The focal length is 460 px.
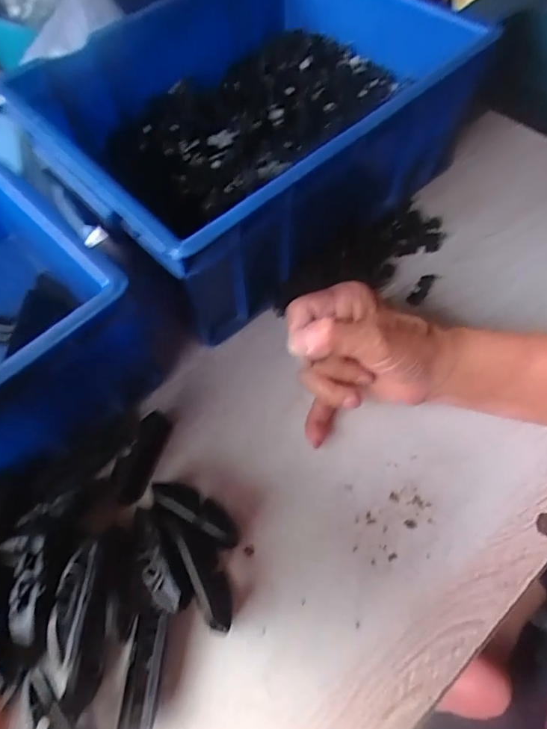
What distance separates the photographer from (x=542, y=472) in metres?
0.336

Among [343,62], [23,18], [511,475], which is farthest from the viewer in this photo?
[23,18]

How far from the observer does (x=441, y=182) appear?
0.472 metres

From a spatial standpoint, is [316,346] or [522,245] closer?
[316,346]

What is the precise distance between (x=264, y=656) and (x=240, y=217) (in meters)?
0.276

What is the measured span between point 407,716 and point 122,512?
0.219 meters

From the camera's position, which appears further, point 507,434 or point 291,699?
point 507,434

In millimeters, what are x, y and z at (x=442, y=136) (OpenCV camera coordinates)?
(159, -214, 441)

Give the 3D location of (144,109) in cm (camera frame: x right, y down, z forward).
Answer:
(-12.9, -25.5, 46.5)

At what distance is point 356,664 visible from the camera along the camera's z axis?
0.285 meters

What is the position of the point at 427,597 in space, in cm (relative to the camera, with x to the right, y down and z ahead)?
(9.9, 15.1, 29.9)

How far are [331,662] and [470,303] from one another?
0.989 feet

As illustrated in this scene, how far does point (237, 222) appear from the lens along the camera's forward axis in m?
0.293

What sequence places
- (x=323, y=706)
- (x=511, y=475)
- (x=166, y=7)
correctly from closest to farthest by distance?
1. (x=323, y=706)
2. (x=511, y=475)
3. (x=166, y=7)

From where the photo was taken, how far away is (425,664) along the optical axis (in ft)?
0.927

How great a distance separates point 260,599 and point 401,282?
0.286 m

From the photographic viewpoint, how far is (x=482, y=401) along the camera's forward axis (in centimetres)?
33.5

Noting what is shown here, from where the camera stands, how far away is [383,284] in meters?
0.423

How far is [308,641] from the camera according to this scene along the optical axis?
11.48 inches

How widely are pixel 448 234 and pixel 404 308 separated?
0.323 feet

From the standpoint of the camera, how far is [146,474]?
0.341m

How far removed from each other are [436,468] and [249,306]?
0.197 metres

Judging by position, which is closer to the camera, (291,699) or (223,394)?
(291,699)
